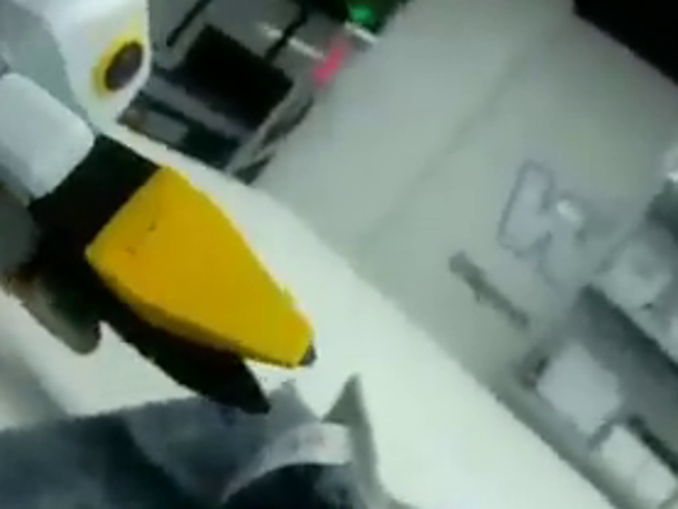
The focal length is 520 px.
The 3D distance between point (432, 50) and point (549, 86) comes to 69 centimeters.
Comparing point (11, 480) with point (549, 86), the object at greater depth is point (549, 86).
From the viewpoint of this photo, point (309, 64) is 373 centimeters away.
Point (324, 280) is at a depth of 81 centimeters.
